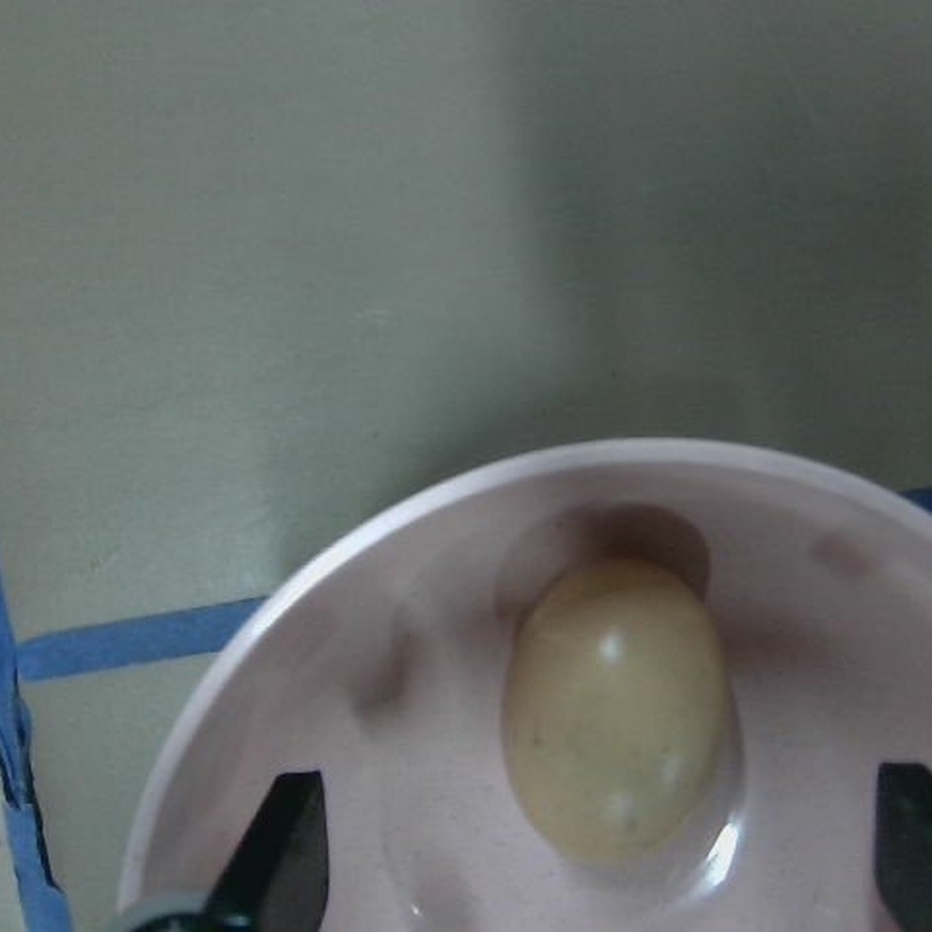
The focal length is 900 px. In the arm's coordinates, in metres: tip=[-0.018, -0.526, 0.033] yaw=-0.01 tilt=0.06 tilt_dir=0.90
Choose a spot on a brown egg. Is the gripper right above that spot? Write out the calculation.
Brown egg: at (618, 709)
Where the gripper would land: (593, 790)
Error right in the image ≈ 0.005 m
Error up in the image ≈ 0.014 m
Image right, in the arm's axes = (cos(yaw), sin(yaw)) = (cos(-0.01), sin(-0.01)) = (1.000, -0.010)
Image up, in the arm's axes = (-sin(yaw), cos(yaw)) = (0.010, 1.000)
Move = error right × image right + error up × image up = 0.005 × (1.000, -0.010) + 0.014 × (0.010, 1.000) = (0.005, 0.014) m
Goal = tip + move = (-0.018, -0.526) + (0.005, 0.014) = (-0.013, -0.512) m
Length of the move = √(0.005² + 0.014²) = 0.015 m
Lined up (within 0.02 m)? 0.015 < 0.02, so yes
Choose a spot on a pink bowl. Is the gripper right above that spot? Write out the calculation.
Pink bowl: at (383, 602)
Where the gripper would land: (593, 790)
Error right in the image ≈ -0.038 m
Error up in the image ≈ 0.032 m
Image right, in the arm's axes = (cos(yaw), sin(yaw)) = (cos(-0.01), sin(-0.01)) = (1.000, -0.010)
Image up, in the arm's axes = (-sin(yaw), cos(yaw)) = (0.010, 1.000)
Move = error right × image right + error up × image up = -0.038 × (1.000, -0.010) + 0.032 × (0.010, 1.000) = (-0.038, 0.032) m
Goal = tip + move = (-0.018, -0.526) + (-0.038, 0.032) = (-0.056, -0.494) m
Length of the move = √((-0.038)² + 0.032²) = 0.050 m
Lined up (within 0.02 m)? 0.050 ≥ 0.02, so no
